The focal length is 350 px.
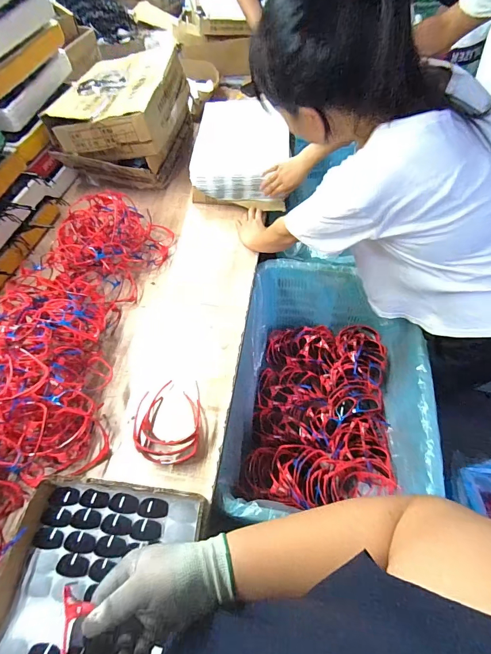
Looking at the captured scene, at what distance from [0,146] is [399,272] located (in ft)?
3.442

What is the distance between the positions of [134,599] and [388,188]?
0.604 metres

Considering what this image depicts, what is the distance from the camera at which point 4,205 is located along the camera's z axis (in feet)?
3.120

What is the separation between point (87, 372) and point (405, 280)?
721 millimetres

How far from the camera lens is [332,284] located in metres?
1.060

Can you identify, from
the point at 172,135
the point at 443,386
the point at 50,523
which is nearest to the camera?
the point at 50,523

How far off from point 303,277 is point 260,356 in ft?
0.894

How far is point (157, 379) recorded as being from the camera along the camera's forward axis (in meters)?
0.801

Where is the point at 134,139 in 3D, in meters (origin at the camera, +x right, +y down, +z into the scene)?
(-0.322, -0.545, 1.020)

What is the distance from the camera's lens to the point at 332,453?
958 mm

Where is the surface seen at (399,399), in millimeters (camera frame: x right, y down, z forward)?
(398, 187, 907)

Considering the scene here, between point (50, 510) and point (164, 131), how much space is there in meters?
1.039

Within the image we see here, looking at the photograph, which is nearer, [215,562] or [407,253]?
[215,562]

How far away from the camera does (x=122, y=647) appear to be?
1.085 ft

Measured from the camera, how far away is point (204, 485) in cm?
68.7

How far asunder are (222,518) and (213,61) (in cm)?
169.7

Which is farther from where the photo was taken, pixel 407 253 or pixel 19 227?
pixel 19 227

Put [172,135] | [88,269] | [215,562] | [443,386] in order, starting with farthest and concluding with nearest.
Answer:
1. [172,135]
2. [443,386]
3. [88,269]
4. [215,562]

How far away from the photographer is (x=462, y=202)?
20.89 inches

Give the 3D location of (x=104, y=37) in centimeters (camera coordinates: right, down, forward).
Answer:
(-66.7, -137.3, 166.2)

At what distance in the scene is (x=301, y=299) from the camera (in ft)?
3.722

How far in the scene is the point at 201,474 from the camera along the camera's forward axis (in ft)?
2.289

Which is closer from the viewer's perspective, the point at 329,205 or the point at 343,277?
the point at 329,205
